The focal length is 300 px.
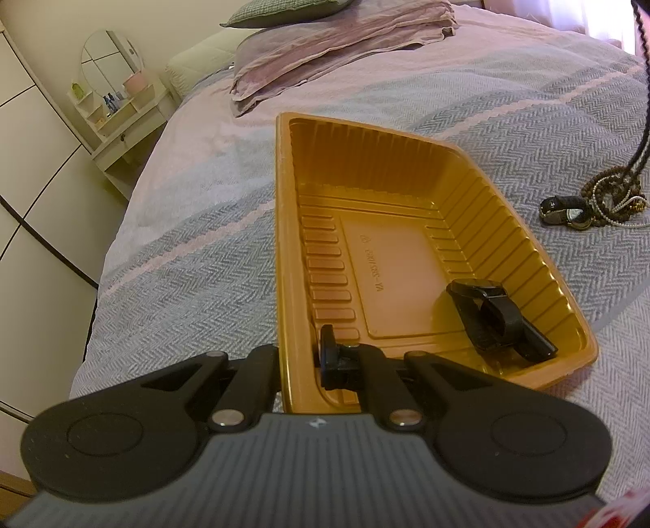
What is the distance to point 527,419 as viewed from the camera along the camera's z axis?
4.9cm

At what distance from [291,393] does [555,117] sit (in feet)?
1.572

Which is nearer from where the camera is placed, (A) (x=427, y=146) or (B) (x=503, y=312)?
(B) (x=503, y=312)

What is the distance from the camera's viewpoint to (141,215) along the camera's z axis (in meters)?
0.588

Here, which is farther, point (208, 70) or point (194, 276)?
point (208, 70)

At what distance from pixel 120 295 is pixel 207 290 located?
215mm

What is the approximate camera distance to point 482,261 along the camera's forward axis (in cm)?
23.9

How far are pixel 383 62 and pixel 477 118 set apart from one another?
422mm

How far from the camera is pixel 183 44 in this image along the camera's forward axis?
140.2 cm

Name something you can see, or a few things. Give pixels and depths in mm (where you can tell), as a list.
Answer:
- folded pink cloth (325,45): 684 mm
- black bead necklace (648,83)
- orange plastic tray (406,171): 285 mm
- mirror (107,66)
- black watch (494,317): 178 mm

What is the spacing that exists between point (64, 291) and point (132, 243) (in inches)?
44.05

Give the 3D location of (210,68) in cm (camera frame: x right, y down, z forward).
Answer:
(-61.6, -108.0, 138.8)

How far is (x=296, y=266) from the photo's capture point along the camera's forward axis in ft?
0.469

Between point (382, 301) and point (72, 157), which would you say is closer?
point (382, 301)

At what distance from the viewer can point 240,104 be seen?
735mm

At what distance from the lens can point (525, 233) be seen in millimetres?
196

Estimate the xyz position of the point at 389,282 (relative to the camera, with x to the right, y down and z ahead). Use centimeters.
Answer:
(5.4, 1.8, 22.5)

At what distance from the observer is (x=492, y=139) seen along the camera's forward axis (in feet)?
1.067
